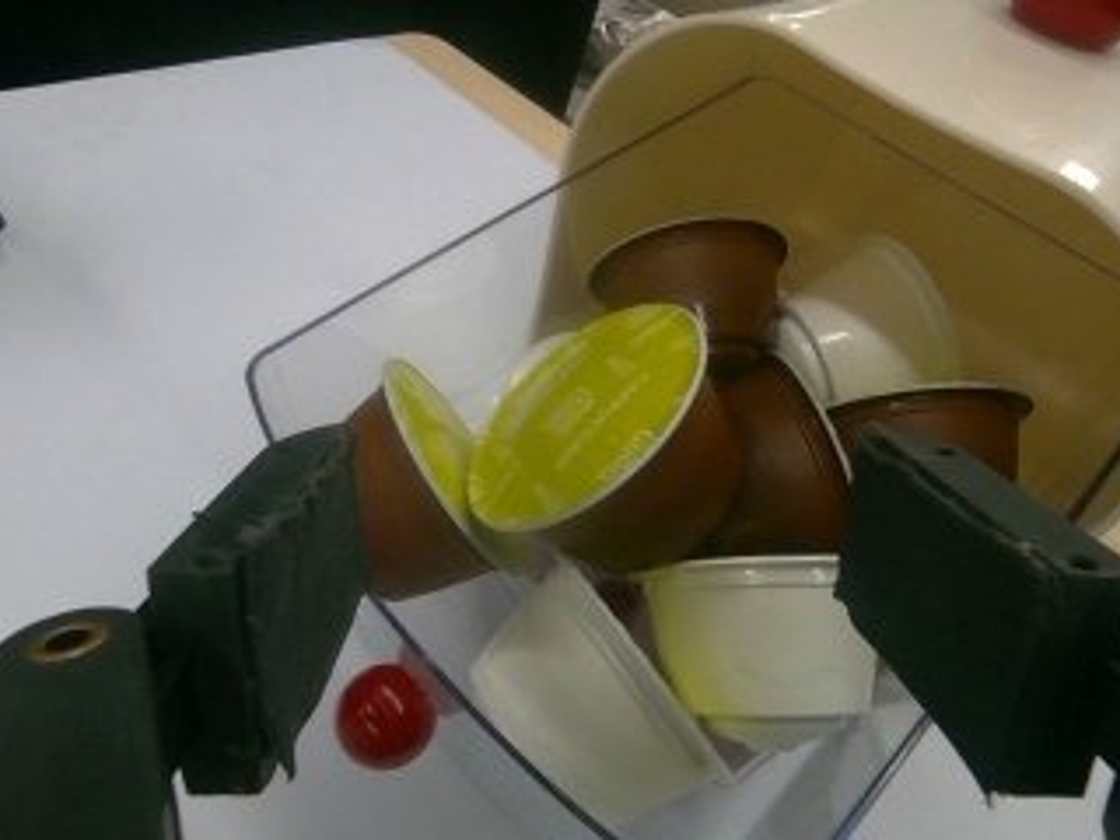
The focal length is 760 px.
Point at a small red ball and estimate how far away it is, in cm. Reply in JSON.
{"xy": [383, 719], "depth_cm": 12.7}
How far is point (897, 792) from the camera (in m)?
0.266
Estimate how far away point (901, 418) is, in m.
0.157
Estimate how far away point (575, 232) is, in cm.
19.1
